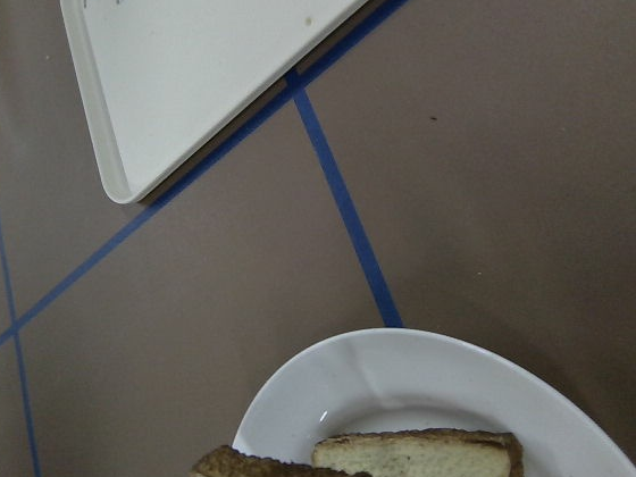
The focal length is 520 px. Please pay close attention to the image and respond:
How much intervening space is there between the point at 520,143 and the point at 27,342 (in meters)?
0.488

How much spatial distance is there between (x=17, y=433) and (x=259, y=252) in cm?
35.9

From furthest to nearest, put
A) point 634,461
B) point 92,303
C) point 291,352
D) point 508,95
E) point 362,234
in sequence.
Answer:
point 92,303
point 291,352
point 362,234
point 508,95
point 634,461

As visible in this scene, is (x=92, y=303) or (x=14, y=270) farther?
(x=14, y=270)

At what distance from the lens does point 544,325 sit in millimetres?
239

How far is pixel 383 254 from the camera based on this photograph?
29.0cm

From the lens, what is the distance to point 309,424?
11.14 inches

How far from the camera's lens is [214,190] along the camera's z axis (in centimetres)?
37.3

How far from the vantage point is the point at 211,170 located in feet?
1.232

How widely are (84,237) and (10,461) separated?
249mm

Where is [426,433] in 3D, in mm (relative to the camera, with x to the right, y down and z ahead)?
(50, 91, 245)

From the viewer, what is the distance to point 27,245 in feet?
1.734

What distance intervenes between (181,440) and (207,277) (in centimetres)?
11.8

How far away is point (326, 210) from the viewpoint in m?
0.314

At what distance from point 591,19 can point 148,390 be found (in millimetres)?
370

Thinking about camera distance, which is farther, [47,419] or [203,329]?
[47,419]

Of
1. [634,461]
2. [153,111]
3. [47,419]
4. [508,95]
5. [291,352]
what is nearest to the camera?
[634,461]

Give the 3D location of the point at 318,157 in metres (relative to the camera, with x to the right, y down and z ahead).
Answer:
(0.000, -0.050, 0.320)

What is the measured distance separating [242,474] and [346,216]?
170mm

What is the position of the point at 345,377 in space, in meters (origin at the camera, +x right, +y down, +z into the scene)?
(0.014, 0.070, 0.265)

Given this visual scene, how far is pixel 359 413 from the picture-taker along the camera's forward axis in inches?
10.68

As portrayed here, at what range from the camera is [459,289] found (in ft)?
0.864

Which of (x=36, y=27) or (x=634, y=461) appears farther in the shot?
(x=36, y=27)
